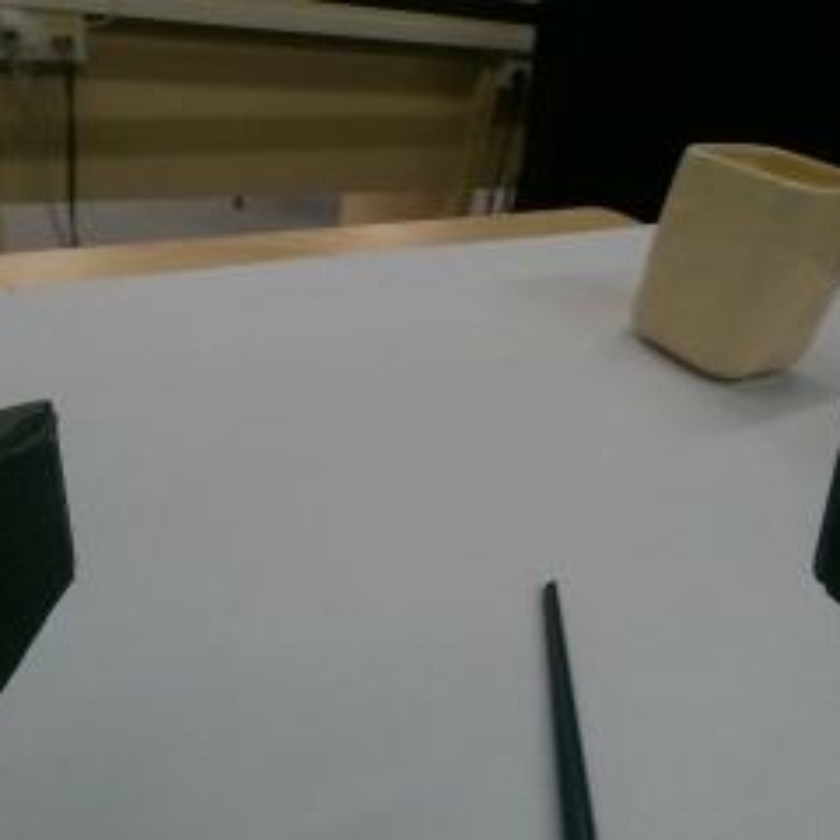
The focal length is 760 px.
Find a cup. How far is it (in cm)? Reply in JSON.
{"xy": [768, 211], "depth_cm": 37.4}
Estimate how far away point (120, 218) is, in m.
2.44
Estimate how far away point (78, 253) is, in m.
0.50
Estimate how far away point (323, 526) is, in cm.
27.8
